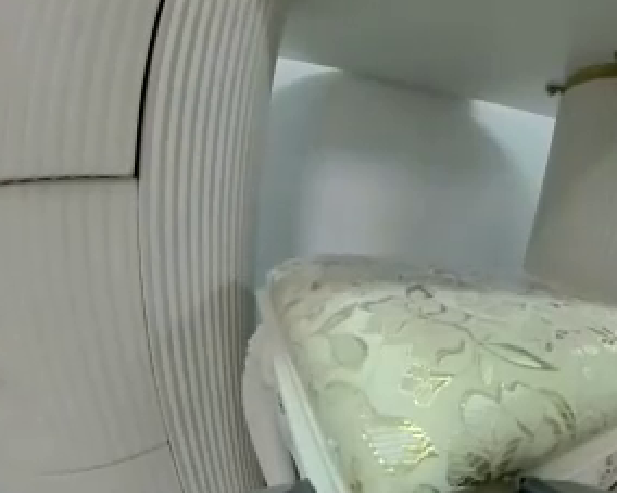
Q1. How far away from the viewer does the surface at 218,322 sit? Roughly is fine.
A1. 12 inches

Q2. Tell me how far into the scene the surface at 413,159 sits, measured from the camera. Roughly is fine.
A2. 27 inches

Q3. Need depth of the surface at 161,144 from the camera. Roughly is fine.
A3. 10 inches

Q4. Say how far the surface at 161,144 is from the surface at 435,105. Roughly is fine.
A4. 24 inches

